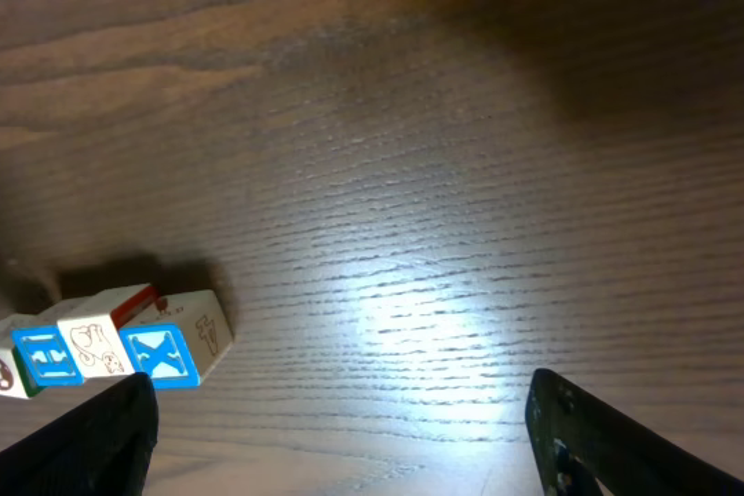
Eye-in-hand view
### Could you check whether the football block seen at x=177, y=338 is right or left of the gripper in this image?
Left.

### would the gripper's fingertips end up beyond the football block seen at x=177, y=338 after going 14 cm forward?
Yes.

